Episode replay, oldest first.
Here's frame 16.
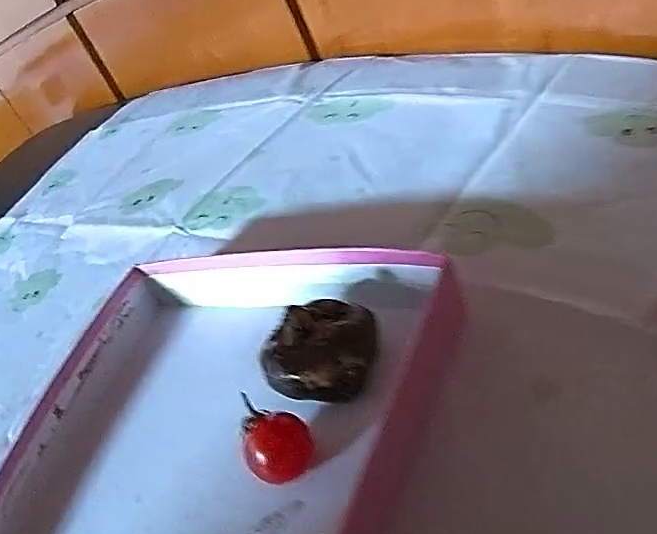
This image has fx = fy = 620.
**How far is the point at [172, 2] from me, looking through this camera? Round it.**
Roughly 0.64 m.

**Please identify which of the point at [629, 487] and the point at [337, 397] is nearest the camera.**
The point at [629, 487].

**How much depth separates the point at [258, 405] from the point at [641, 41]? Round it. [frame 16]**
Roughly 0.13 m.

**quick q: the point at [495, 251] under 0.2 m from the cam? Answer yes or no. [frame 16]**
No.

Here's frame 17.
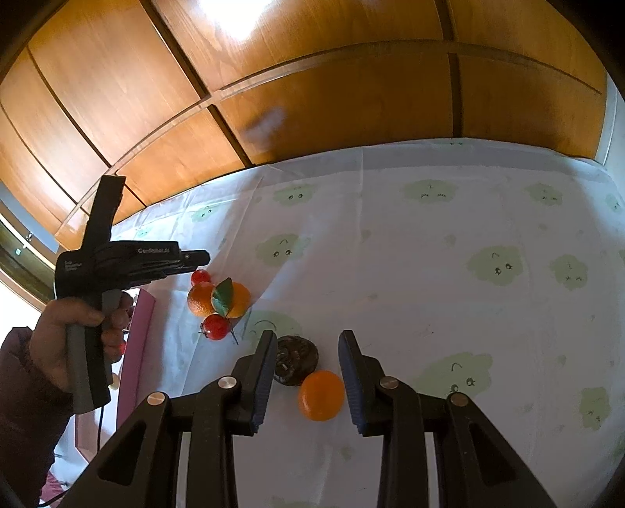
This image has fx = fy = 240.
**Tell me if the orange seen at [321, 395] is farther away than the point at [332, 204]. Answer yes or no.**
No.

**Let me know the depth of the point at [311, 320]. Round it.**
Roughly 0.22 m.

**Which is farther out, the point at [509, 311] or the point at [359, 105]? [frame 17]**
The point at [359, 105].

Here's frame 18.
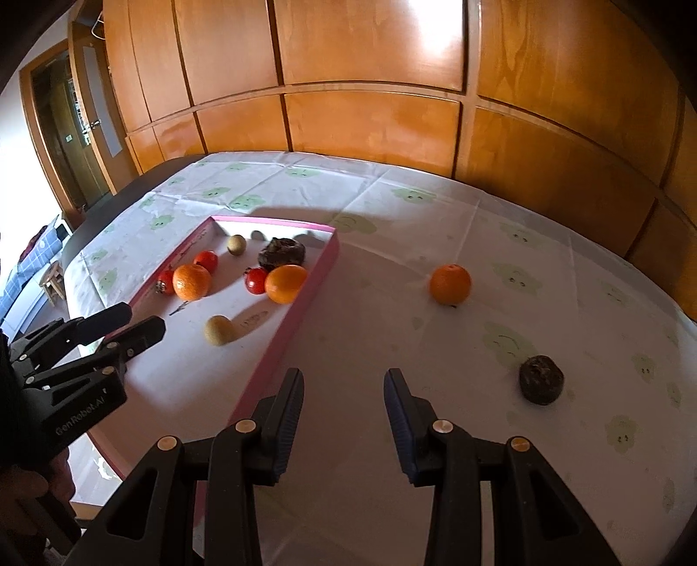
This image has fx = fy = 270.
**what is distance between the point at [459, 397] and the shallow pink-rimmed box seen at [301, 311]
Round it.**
Roughly 0.15 m.

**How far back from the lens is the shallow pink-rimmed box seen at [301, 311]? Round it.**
Roughly 0.23 m.

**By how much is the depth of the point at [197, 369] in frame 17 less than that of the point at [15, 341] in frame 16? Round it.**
0.19 m.

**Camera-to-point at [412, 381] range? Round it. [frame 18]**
Roughly 0.20 m.

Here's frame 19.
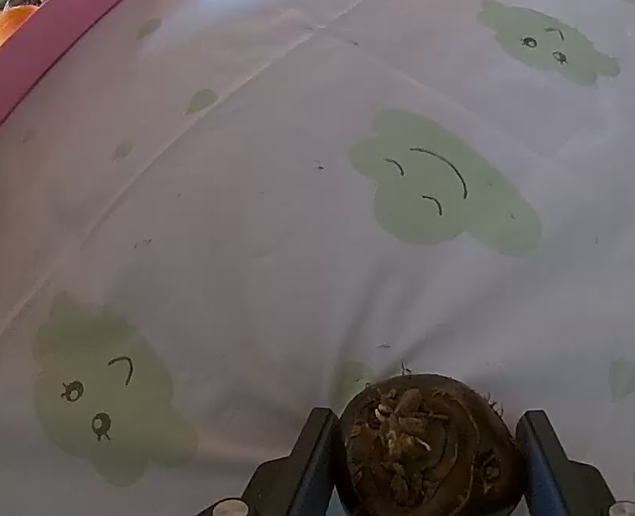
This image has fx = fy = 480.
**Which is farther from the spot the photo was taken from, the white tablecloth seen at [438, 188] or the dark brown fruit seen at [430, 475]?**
The white tablecloth.

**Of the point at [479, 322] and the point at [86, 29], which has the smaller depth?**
The point at [479, 322].

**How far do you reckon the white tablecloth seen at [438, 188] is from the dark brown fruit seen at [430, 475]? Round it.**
Roughly 0.09 m.

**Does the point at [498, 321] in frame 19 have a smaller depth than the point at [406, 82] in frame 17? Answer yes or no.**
Yes.

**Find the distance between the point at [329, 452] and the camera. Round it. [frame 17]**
Roughly 0.15 m.

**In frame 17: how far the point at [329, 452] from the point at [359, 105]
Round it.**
Roughly 0.42 m.

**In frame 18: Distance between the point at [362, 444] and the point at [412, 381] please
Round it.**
Roughly 0.06 m.

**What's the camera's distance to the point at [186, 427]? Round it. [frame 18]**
Roughly 0.17 m.

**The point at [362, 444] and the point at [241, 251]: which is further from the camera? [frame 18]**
The point at [241, 251].

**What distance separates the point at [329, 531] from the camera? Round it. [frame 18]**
Roughly 0.13 m.

